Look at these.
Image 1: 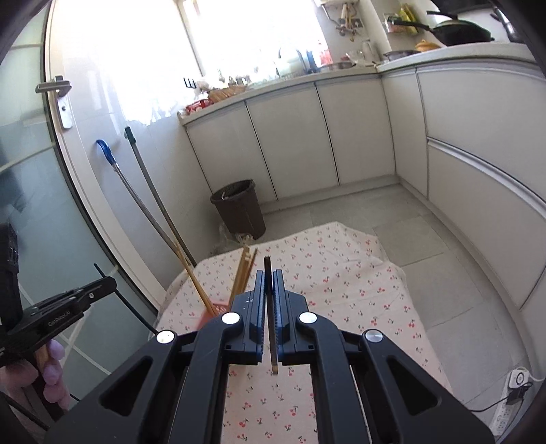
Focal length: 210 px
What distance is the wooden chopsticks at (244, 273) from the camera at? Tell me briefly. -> The depth is 301 millimeters.
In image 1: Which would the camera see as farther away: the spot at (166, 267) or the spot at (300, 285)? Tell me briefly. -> Looks like the spot at (166, 267).
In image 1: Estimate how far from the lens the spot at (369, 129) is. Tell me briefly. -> Around 1041 millimeters.
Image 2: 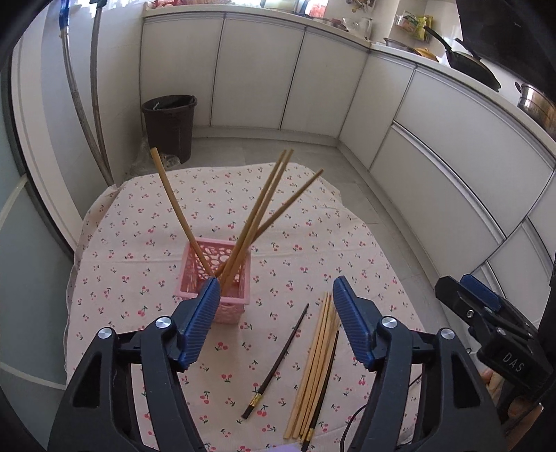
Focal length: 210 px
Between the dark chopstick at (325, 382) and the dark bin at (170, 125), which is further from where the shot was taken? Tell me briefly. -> Looks like the dark bin.
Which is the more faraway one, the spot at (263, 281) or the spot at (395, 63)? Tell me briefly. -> That's the spot at (395, 63).
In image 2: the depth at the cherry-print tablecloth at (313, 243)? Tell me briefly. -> I'd say 405 millimeters.
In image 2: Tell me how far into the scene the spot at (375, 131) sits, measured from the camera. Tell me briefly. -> It's roughly 960 millimeters from the lens.
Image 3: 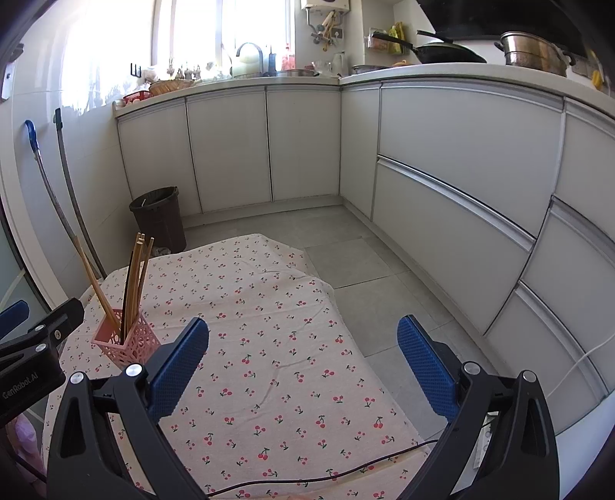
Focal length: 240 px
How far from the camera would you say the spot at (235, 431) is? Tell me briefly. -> About 238 millimeters from the camera.
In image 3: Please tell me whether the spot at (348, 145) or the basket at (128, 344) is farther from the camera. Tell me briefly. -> It would be the spot at (348, 145).
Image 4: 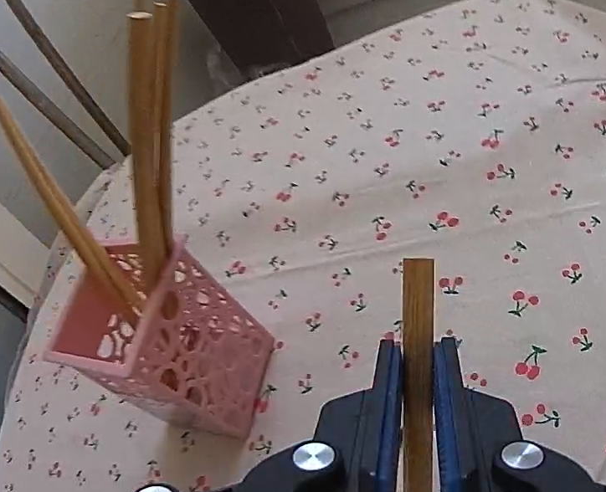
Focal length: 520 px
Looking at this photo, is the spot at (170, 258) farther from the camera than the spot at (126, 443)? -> No.
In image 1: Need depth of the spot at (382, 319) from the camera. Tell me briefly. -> It's roughly 326 millimeters from the lens.
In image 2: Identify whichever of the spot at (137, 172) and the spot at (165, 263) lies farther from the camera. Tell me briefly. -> The more distant is the spot at (137, 172).
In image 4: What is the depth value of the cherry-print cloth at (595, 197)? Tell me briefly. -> Estimated at 262 millimeters.
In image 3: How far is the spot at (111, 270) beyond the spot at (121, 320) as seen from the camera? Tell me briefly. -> Roughly 510 millimeters.
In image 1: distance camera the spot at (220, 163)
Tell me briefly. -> About 1229 millimeters.
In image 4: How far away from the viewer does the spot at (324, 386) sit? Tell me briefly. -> About 280 millimeters.
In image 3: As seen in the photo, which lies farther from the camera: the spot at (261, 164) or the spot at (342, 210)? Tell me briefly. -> The spot at (342, 210), I'd say.
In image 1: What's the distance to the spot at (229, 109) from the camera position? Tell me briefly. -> That's 1050 millimeters.
